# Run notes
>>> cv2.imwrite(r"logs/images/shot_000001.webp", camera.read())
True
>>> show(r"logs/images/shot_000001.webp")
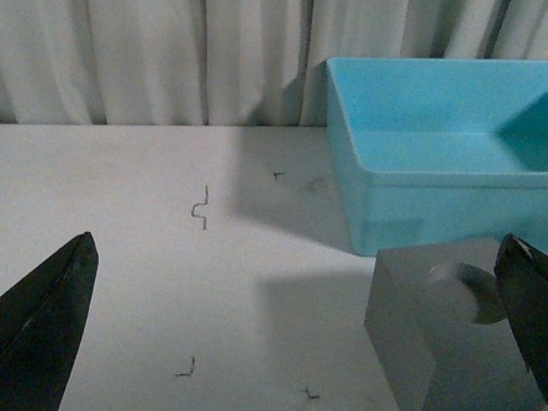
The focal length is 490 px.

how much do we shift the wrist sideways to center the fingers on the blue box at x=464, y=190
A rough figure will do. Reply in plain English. It's 174 millimetres right.
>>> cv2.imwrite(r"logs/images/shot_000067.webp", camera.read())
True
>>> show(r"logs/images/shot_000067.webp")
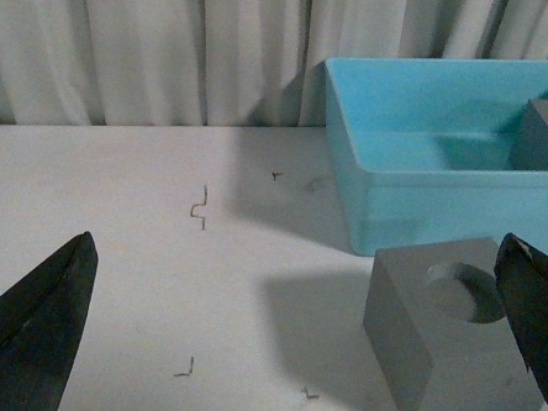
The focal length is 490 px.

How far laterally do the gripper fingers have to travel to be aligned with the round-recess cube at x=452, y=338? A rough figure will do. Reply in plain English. Roughly 115 millimetres right.
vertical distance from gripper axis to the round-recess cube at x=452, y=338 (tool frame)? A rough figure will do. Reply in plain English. Roughly 178 millimetres down.
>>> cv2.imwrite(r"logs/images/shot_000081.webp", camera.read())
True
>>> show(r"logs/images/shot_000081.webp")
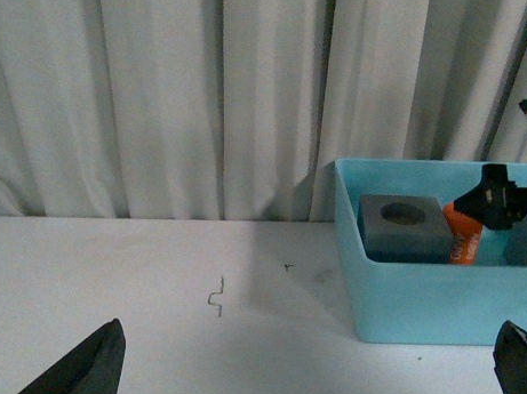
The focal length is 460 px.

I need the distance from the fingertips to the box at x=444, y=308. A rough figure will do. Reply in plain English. I'd put it at 366 millimetres.
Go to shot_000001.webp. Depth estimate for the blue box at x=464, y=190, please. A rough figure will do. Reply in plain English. The depth is 401 millimetres.
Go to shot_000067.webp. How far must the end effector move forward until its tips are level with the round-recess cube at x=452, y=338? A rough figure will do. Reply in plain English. About 112 millimetres.
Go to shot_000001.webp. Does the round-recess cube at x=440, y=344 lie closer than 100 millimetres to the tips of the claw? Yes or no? no
